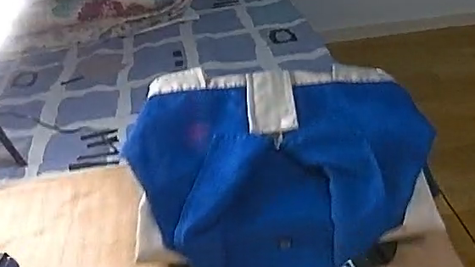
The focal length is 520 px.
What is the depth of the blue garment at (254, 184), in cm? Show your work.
True size ≈ 26.8 cm
Edges: (143, 187), (416, 180)
Size in pixels = √((416 - 143)² + (187 - 180)²) = 273 px
Depth = focal length × true size / size in pixels = 520 × 26.8 / 273 = 51.0 cm
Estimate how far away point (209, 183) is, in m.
0.505
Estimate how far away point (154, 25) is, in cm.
127.2
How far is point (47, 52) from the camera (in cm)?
124.2
